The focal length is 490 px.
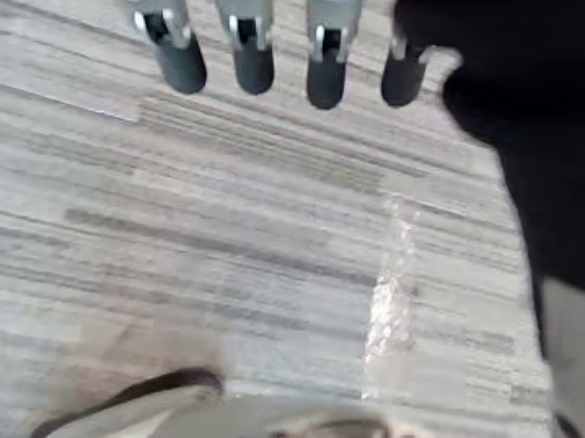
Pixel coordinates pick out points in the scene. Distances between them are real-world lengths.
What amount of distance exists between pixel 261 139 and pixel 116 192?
0.180m

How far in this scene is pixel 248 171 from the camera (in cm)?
60.8

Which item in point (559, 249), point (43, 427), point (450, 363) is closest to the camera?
point (559, 249)

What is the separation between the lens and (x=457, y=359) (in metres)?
0.661

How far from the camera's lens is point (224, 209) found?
0.597 metres

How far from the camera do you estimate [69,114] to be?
56.2 centimetres

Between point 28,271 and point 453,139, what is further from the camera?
point 453,139

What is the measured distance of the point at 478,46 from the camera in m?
0.060

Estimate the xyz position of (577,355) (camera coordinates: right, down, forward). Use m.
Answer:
(0.043, 0.021, 0.073)

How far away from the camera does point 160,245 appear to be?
0.578 meters

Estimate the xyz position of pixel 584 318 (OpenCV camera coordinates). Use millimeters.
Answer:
(42, 14, 69)

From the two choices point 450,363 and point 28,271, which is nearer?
point 28,271

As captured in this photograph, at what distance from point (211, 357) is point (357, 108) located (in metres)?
0.362

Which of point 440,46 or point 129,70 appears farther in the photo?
point 129,70

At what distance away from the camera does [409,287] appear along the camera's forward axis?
2.139ft

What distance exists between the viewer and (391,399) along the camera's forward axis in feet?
2.079

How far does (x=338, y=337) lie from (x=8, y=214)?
396mm

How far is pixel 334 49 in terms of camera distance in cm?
16.2

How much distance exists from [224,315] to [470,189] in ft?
1.239

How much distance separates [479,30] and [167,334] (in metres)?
0.561

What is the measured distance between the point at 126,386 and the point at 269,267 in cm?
20.0

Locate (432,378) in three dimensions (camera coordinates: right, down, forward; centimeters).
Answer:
(18.4, 20.8, 65.1)

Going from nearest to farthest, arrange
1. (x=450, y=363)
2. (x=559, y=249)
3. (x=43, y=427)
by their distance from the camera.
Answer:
(x=559, y=249)
(x=43, y=427)
(x=450, y=363)
